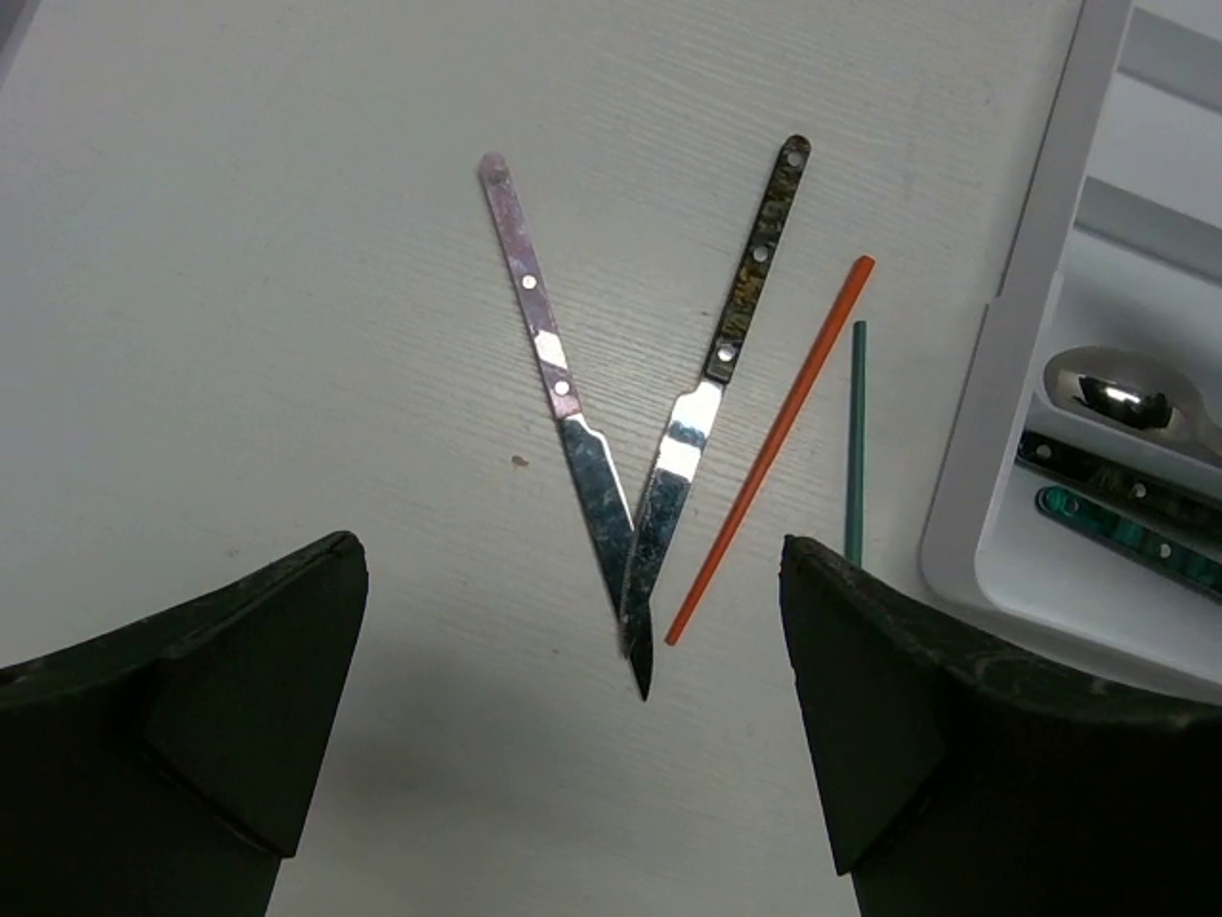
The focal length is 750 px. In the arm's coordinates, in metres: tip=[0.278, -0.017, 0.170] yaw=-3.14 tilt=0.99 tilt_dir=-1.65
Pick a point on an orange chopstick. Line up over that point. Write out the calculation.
Orange chopstick: at (863, 266)
Spot straight below the gripper: (535, 546)
Gap right in the image ≈ 0.141 m
Gap up in the image ≈ 0.123 m
Image right, in the arm's axes = (cos(yaw), sin(yaw)) = (cos(-3.14), sin(-3.14)) = (-1.000, -0.002)
Image up, in the arm's axes = (-sin(yaw), cos(yaw)) = (0.002, -1.000)
Move = gap right * image right + gap up * image up = 0.141 * (-1.000, -0.002) + 0.123 * (0.002, -1.000) = (-0.141, -0.123) m
New position = tip + move = (0.278, -0.017) + (-0.141, -0.123) = (0.137, -0.140) m
Distance to move = sqrt((-0.141)^2 + (-0.123)^2) = 0.187 m
Lined up to begin with (within 0.02 m)? 0.187 >= 0.02, so no
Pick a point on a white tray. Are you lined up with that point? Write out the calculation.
White tray: at (1117, 243)
Spot straight below the gripper: (535, 546)
Gap right in the image ≈ 0.263 m
Gap up in the image ≈ 0.140 m
Image right, in the arm's axes = (cos(yaw), sin(yaw)) = (cos(-3.14), sin(-3.14)) = (-1.000, -0.002)
Image up, in the arm's axes = (-sin(yaw), cos(yaw)) = (0.002, -1.000)
Move = gap right * image right + gap up * image up = 0.263 * (-1.000, -0.002) + 0.140 * (0.002, -1.000) = (-0.263, -0.141) m
New position = tip + move = (0.278, -0.017) + (-0.263, -0.141) = (0.015, -0.158) m
Distance to move = sqrt((-0.263)^2 + (-0.141)^2) = 0.298 m
Lined up (within 0.02 m)? 0.298 >= 0.02, so no
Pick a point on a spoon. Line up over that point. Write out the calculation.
Spoon: at (1127, 390)
Spot straight below the gripper: (535, 546)
Gap right in the image ≈ 0.258 m
Gap up in the image ≈ 0.070 m
Image right, in the arm's axes = (cos(yaw), sin(yaw)) = (cos(-3.14), sin(-3.14)) = (-1.000, -0.002)
Image up, in the arm's axes = (-sin(yaw), cos(yaw)) = (0.002, -1.000)
Move = gap right * image right + gap up * image up = 0.258 * (-1.000, -0.002) + 0.070 * (0.002, -1.000) = (-0.258, -0.071) m
New position = tip + move = (0.278, -0.017) + (-0.258, -0.071) = (0.020, -0.088) m
Distance to move = sqrt((-0.258)^2 + (-0.071)^2) = 0.268 m
Lined up to begin with (within 0.02 m)? 0.268 >= 0.02, so no
